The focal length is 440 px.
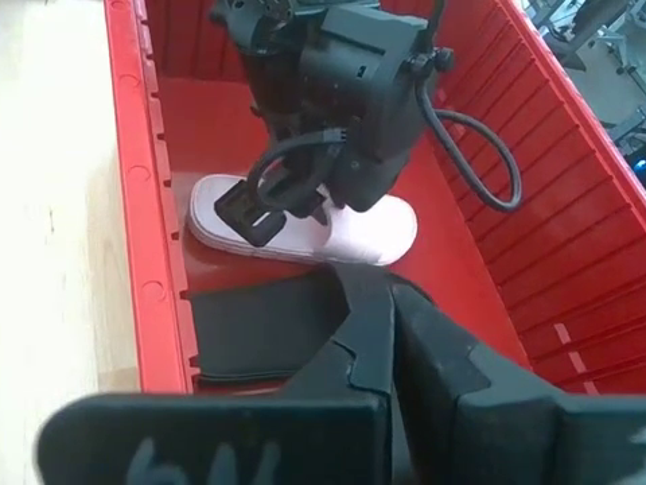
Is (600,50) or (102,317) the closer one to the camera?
(102,317)

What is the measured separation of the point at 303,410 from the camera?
0.116 feet

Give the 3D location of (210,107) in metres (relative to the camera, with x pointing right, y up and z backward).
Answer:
(-0.135, 0.164, -0.535)

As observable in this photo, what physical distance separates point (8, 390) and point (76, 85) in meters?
0.32

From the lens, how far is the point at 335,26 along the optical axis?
25.0 centimetres

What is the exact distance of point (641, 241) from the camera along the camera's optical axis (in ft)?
1.27

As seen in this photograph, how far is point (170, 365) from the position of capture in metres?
0.19

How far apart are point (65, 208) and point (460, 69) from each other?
1.624 feet

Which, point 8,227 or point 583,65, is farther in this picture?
point 583,65

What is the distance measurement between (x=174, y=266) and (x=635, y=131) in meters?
3.23

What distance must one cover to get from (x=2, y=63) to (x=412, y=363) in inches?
21.71

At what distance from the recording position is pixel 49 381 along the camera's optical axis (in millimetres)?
340

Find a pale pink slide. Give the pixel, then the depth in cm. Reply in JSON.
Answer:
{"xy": [360, 232], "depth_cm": 44.7}

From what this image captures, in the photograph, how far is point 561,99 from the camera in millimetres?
449

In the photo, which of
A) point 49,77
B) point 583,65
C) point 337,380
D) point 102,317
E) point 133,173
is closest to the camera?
point 337,380

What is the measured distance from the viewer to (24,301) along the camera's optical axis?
36.1cm

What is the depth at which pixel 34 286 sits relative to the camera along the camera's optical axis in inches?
14.51

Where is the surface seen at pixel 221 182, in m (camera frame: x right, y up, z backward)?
(-0.103, 0.061, -0.452)
